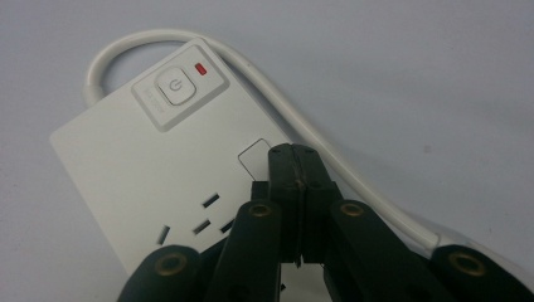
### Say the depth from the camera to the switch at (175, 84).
124 mm.

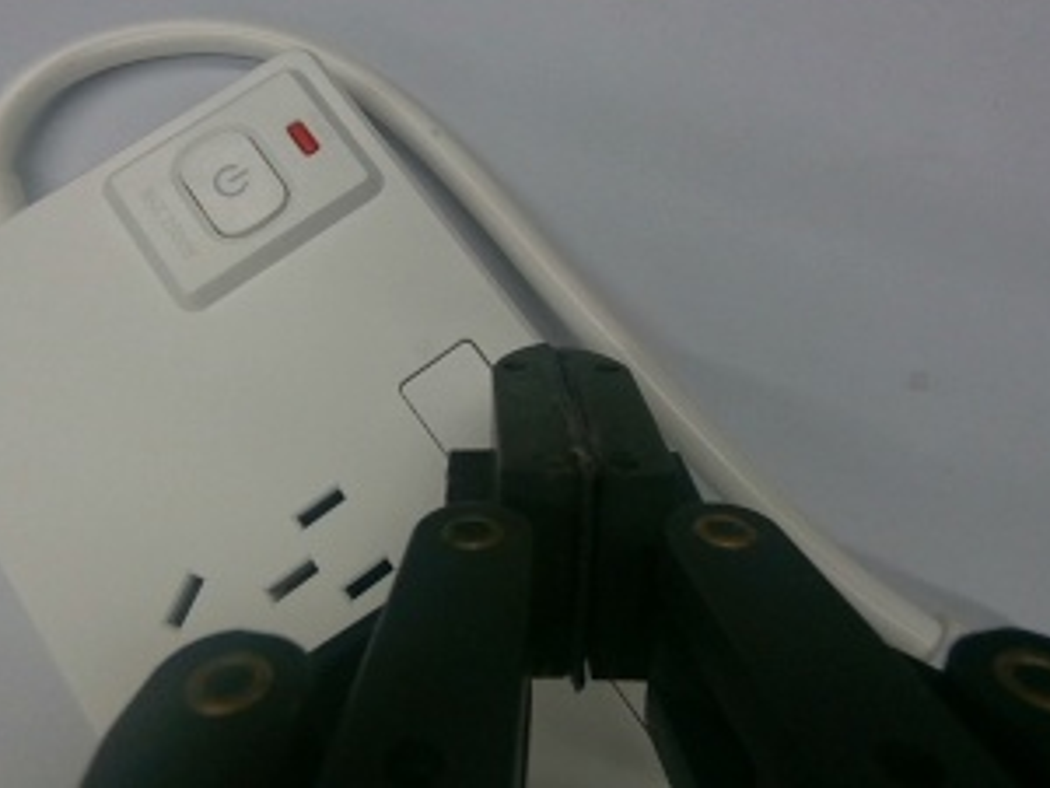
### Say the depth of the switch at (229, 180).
123 mm.

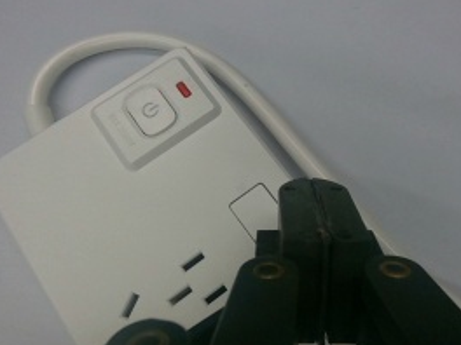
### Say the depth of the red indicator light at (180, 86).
135 mm.

